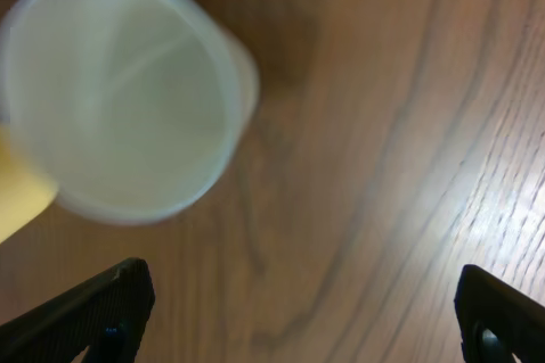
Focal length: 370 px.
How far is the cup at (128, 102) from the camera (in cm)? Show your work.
Real span ≈ 13.6 cm
Edge pixels: (16, 4), (216, 180)
Span in the image = √((216 − 16)² + (180 − 4)²) = 266 px
Distance = focal length × real span / span in the image = 370 × 13.6 / 266 = 18.9 cm
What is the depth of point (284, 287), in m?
0.218
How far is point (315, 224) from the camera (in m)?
0.206
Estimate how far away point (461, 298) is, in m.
0.091
